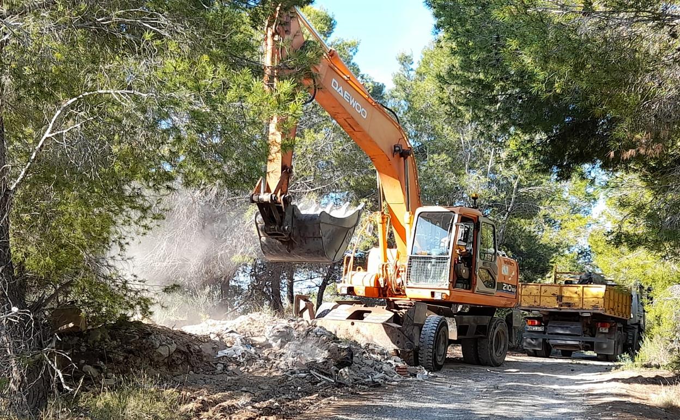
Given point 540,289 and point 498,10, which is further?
point 540,289

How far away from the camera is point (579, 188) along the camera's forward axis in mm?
24297

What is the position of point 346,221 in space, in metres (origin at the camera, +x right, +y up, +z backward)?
(0.10, -0.16, -9.59)

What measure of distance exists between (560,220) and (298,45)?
18.2m

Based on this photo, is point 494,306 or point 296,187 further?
point 296,187

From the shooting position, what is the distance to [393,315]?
38.7ft

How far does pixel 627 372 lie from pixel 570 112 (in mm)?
6593

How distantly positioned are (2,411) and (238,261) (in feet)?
46.1

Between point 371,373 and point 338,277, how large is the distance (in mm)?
14549

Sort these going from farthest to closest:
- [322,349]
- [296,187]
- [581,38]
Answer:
[296,187] → [322,349] → [581,38]

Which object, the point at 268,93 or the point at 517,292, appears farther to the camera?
the point at 517,292

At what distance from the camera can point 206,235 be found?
20203mm

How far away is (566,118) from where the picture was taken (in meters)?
9.52

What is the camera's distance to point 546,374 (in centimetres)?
1308

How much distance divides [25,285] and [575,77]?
19.7 ft

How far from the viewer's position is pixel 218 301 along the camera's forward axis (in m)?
21.8

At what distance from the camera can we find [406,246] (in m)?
12.5

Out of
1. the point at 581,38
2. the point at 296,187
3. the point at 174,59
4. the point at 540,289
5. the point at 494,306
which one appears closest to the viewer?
the point at 174,59

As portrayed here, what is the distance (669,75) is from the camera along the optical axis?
6445 mm

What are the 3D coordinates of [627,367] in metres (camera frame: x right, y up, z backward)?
(6.04, -3.32, -13.81)

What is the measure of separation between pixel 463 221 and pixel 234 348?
16.1 ft

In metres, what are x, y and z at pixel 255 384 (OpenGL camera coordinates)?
(-1.12, -2.33, -8.77)

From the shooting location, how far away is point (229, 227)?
20297 mm
